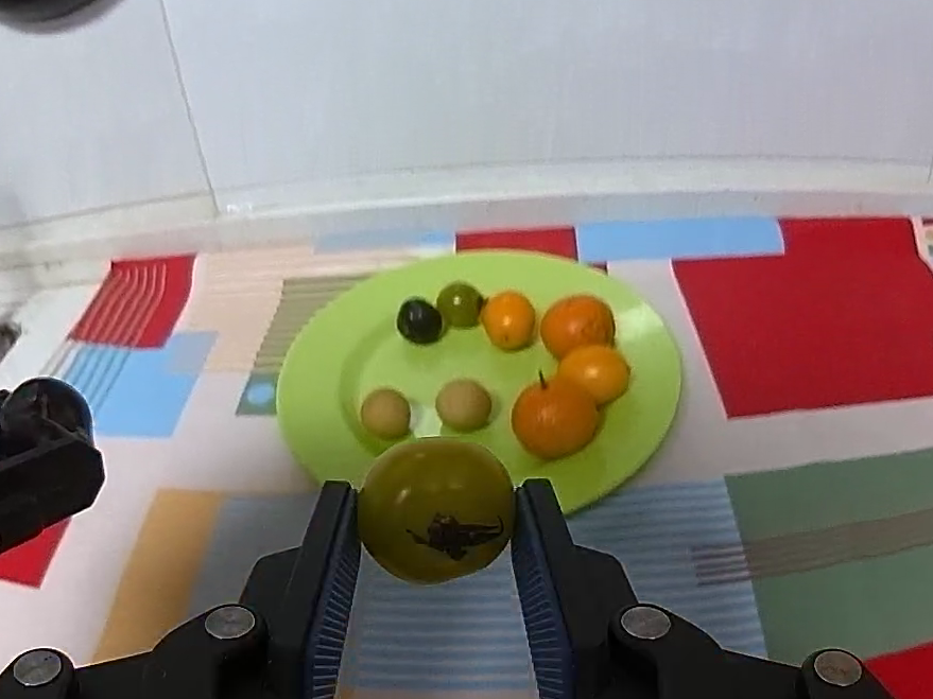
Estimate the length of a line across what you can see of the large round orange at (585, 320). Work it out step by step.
True span: about 4.0 cm
Endpoints: (541, 334), (611, 313)
Span in pixels = sqrt((611 - 541)^2 + (334 - 313)^2) = 73 px
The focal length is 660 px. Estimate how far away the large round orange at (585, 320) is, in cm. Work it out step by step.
Depth = focal length * true span / span in pixels = 660 * 4.0 / 73 = 36.2 cm
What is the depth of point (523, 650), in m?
0.24
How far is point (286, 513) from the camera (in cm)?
30.6
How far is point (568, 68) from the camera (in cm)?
40.6
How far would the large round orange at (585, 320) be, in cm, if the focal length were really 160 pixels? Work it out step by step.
Depth = focal length * true span / span in pixels = 160 * 4.0 / 73 = 8.8 cm
